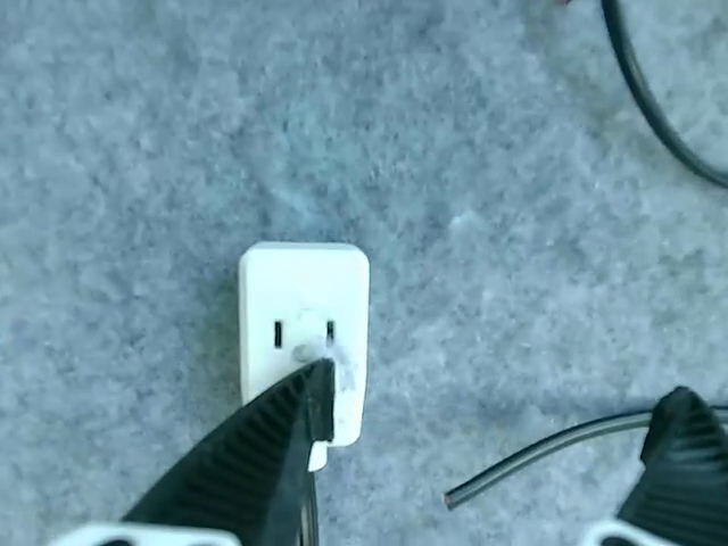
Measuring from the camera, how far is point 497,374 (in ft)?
0.46

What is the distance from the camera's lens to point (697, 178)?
0.14 meters

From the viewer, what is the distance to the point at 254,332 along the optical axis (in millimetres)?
122

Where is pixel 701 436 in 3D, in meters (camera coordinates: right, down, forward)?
(0.058, 0.029, 0.092)

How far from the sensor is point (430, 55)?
12.9 centimetres

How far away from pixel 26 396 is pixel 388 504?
10.0 cm

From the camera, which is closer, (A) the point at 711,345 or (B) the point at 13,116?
(B) the point at 13,116

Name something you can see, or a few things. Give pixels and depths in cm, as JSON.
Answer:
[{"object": "white outlet socket", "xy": [303, 336], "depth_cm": 12.3}]

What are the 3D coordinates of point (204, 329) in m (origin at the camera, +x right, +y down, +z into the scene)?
(-0.045, 0.015, 0.134)

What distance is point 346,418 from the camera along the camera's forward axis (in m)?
0.13

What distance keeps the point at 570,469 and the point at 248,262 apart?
0.11 m

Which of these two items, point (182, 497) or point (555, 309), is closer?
point (182, 497)

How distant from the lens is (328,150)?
13.0 cm

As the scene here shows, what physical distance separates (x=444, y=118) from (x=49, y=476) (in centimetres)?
14.0

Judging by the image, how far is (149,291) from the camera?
13.1cm

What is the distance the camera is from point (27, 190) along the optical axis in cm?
12.5

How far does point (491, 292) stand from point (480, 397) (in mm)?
29

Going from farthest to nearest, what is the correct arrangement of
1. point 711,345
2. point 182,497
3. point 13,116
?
point 711,345 → point 13,116 → point 182,497
